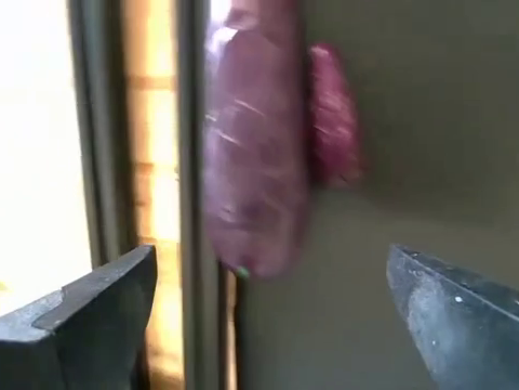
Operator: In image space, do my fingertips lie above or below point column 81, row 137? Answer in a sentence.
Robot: In the image, the fingertips are below point column 81, row 137.
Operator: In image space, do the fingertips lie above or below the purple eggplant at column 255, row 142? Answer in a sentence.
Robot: In the photo, the fingertips are below the purple eggplant at column 255, row 142.
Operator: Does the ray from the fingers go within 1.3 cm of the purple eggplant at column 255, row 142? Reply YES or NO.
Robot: NO.
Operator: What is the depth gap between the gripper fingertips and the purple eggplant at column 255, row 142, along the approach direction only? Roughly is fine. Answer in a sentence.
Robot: The gripper's remaining advance to be level with the purple eggplant at column 255, row 142 is 0.04 m.
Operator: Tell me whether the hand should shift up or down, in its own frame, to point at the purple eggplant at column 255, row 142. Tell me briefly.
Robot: It's up.
